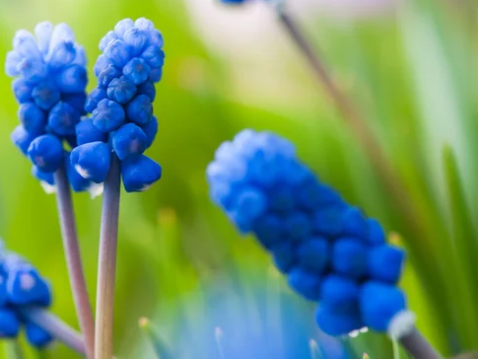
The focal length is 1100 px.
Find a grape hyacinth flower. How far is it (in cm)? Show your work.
Pixel: (53, 131)
Edges: (38, 25), (92, 353)
Size in the image = √((92 − 38)² + (353 − 25)²) = 332 px
True size ≈ 4.2 cm
Depth = focal length × true size / size in the image = 1100 × 4.2 / 332 = 13.9 cm
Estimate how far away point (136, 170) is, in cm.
13.5
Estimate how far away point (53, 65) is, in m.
0.139
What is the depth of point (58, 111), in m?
0.138
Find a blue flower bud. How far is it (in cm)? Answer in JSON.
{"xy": [336, 321], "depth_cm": 13.7}
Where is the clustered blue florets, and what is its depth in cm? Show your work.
Pixel: (309, 233)
Edges: (225, 142), (390, 320)
Size in the image = √((390 − 225)² + (320 − 142)²) = 243 px
True size ≈ 3.0 cm
Depth = focal length × true size / size in the image = 1100 × 3.0 / 243 = 13.6 cm
